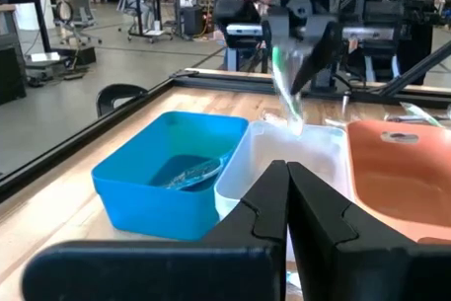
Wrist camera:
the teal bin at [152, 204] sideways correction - 0.11 m left
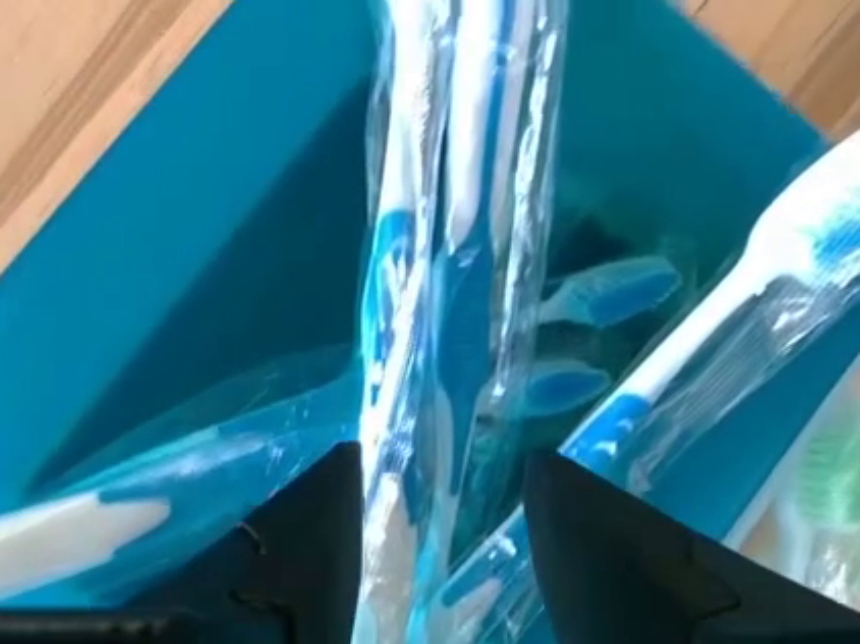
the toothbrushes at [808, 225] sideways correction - 0.07 m right
